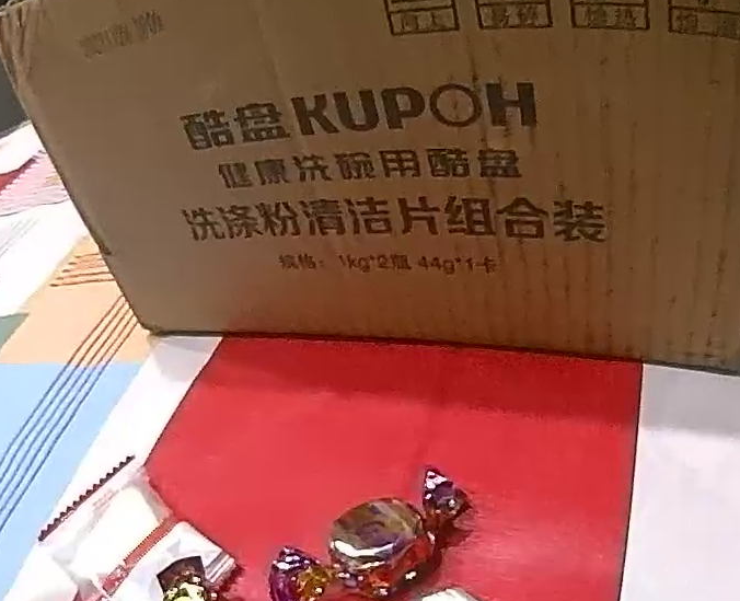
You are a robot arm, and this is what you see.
Could you check if the spot at (656, 315) is closer to the camera than 50cm? Answer yes or no. -> Yes
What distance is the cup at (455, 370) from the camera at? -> No cup in view
distance camera the spot at (481, 477) -> 18.3cm
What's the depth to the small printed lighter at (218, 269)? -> Small printed lighter not visible
